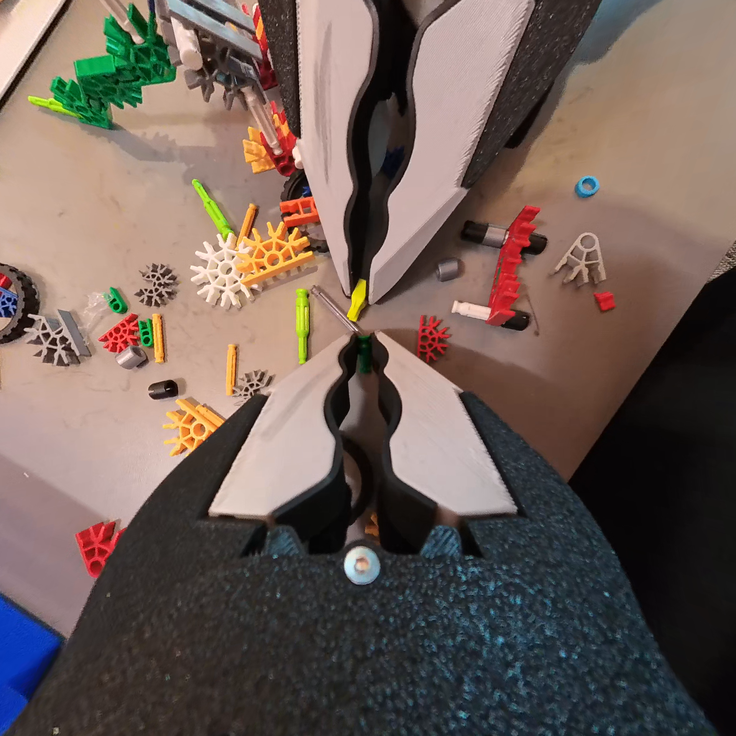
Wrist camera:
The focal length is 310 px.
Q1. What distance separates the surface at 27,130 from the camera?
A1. 17.7 cm

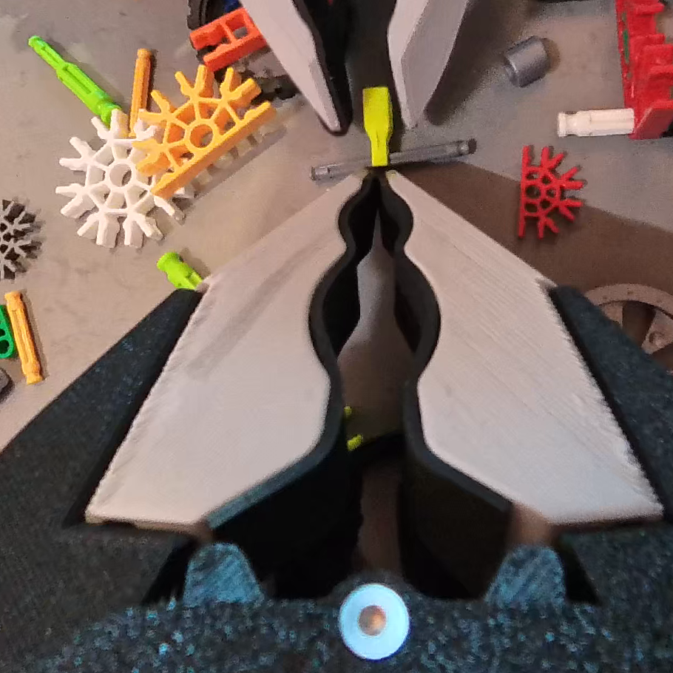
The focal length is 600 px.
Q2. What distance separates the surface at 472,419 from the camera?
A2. 7.5 cm

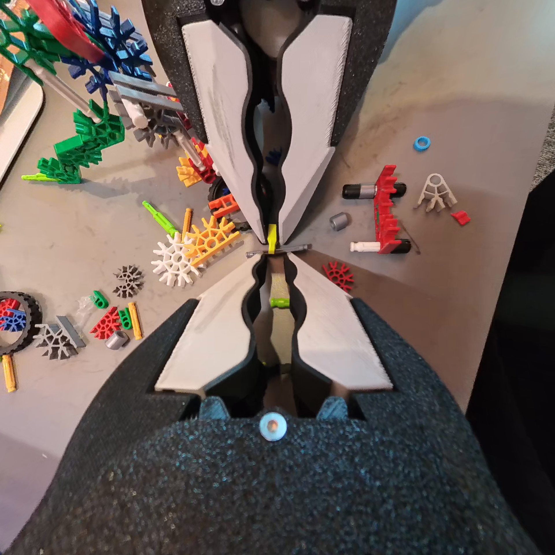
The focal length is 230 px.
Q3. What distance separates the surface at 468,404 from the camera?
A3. 13.1 cm

